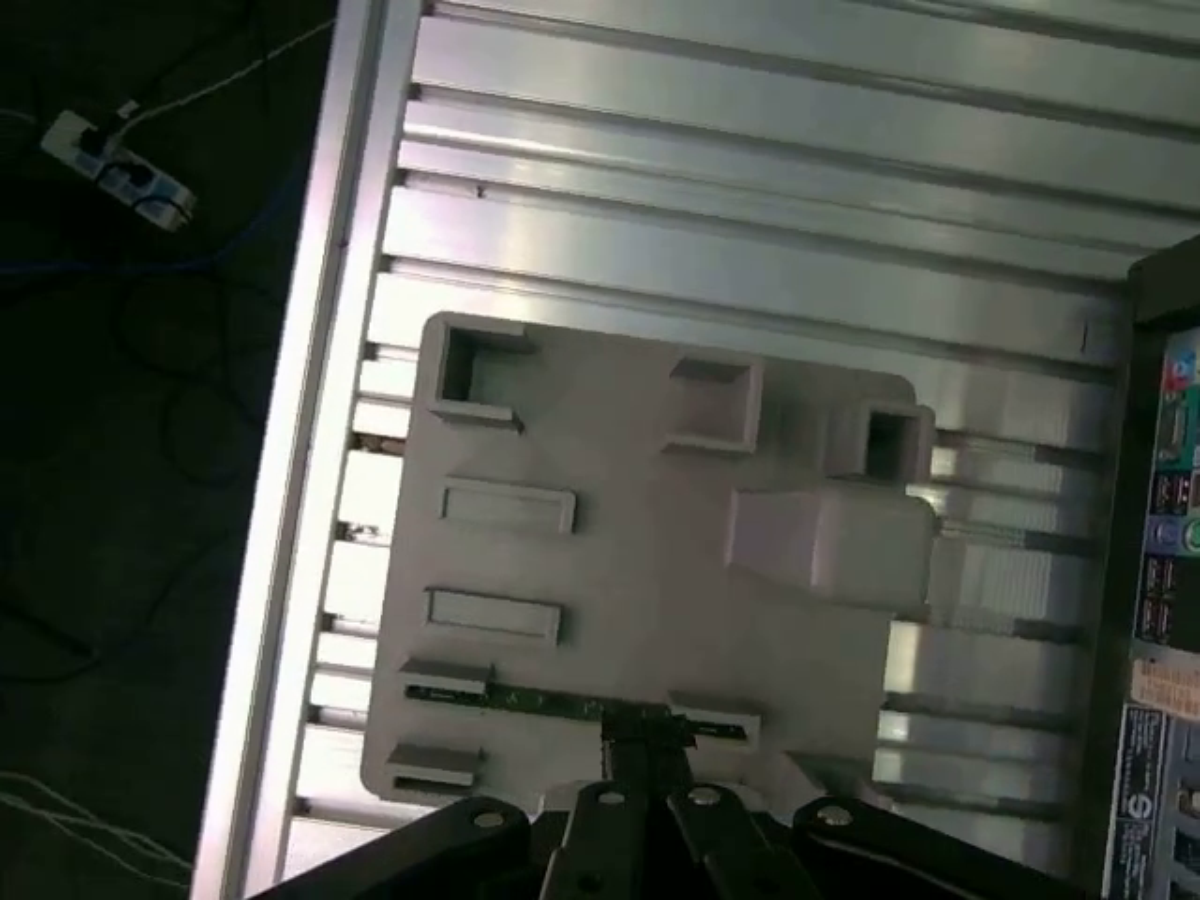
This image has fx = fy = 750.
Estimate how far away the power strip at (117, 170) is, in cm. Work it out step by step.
Real size ≈ 24.5 cm
Opposite edges: (50, 125), (189, 218)
Size in the image = √((189 − 50)² + (218 − 125)²) = 167 px
Distance from the camera = focal length × real size ÷ size in the image = 750 × 24.5 ÷ 167 = 110.0 cm
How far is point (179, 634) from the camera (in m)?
1.110
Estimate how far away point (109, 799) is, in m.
1.102
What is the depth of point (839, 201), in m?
0.336
